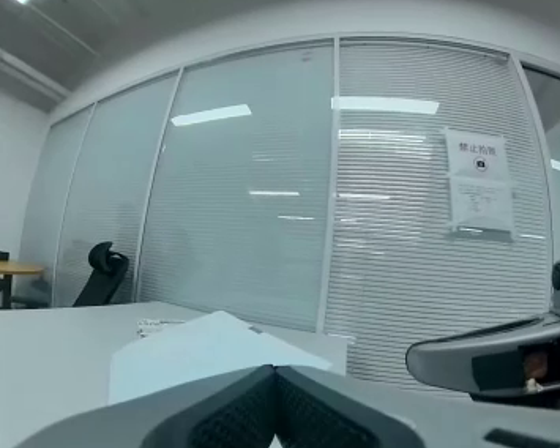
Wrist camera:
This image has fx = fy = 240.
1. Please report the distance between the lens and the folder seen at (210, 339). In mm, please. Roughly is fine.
~346 millimetres
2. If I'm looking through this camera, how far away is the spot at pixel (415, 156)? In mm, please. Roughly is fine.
~1025 millimetres
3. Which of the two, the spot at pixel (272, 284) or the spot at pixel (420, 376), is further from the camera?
the spot at pixel (272, 284)
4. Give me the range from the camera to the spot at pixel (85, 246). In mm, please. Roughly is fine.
~1453 millimetres
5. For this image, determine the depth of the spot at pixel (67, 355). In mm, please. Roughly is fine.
~359 millimetres
